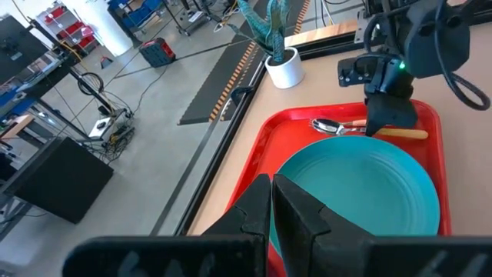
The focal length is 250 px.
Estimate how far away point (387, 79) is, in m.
0.374
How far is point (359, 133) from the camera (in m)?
0.500
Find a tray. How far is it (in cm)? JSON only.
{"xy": [286, 134], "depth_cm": 59.5}
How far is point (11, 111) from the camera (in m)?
2.868
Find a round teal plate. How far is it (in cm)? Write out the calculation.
Location: (363, 176)
Edge pixels: (310, 144), (438, 224)
Apparent size = √((438 − 310)² + (224 − 144)²) = 151 px
Real size ≈ 22.9 cm
Distance from the camera = focal length × real size / apparent size = 250 × 22.9 / 151 = 37.9 cm
